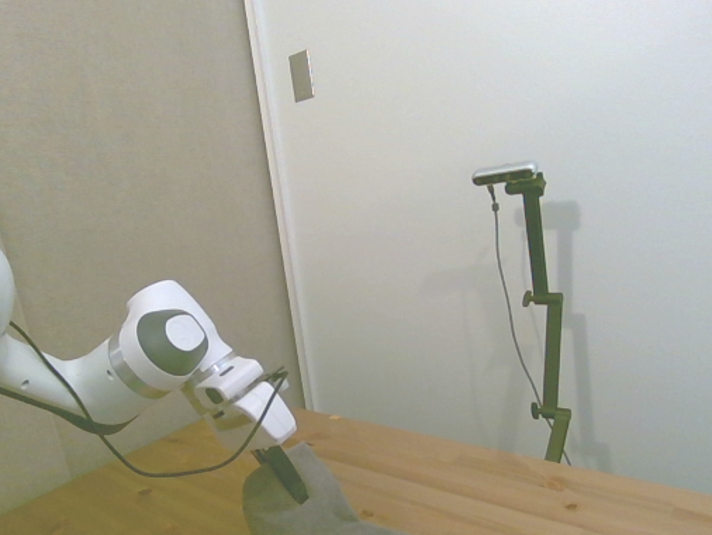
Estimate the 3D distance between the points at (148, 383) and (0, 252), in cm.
20.4
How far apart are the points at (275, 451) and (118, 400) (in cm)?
21.5
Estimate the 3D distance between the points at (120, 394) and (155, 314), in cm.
9.9
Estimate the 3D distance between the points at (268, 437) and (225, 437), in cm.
14.1
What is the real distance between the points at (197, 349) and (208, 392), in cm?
7.0
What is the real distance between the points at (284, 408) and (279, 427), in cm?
2.4
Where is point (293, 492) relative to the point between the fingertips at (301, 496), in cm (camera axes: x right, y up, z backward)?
-1.1, 1.0, 1.4
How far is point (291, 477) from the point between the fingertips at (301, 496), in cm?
3.4
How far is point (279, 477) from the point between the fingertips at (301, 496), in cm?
4.2
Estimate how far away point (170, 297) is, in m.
0.705
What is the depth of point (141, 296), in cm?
69.9
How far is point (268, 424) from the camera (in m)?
0.668
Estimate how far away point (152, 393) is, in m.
0.641
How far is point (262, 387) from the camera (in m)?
0.685
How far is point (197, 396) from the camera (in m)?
0.716
